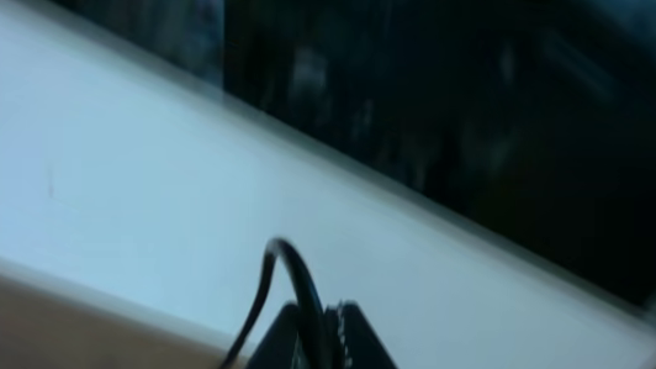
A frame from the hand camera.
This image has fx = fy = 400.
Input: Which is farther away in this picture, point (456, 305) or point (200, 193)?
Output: Point (456, 305) is more distant.
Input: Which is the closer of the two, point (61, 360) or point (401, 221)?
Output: Going with point (61, 360).
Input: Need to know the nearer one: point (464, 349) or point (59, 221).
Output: Point (59, 221), by the look of it.
